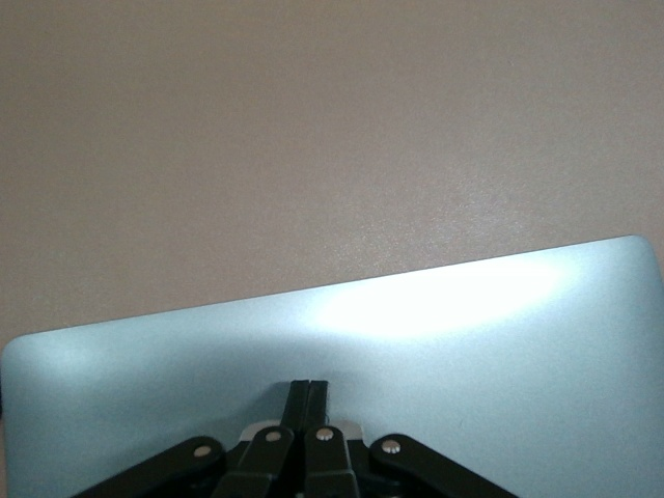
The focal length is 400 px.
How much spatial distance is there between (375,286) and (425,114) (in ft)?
0.305

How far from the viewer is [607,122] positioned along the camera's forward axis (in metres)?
0.213

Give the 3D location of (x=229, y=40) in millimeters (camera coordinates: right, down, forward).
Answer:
(-54, -108, 204)

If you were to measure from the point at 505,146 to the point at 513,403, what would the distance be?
126 millimetres

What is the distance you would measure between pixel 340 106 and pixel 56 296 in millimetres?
161

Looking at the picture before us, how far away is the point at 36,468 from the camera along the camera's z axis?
16.5cm

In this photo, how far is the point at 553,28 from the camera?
0.218 m

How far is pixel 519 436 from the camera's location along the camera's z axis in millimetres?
183

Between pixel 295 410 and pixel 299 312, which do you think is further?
pixel 299 312

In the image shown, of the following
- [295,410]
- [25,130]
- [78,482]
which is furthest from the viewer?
[25,130]

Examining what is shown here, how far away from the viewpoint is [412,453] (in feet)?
0.347

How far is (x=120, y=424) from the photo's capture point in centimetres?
17.0

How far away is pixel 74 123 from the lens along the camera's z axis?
19.2 centimetres

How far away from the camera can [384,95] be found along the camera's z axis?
20.6 cm

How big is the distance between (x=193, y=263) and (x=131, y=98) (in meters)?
0.088

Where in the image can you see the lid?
(437, 362)

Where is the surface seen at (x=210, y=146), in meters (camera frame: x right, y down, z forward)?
(-0.061, -0.052, 0.195)

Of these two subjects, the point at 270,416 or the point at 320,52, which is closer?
the point at 270,416
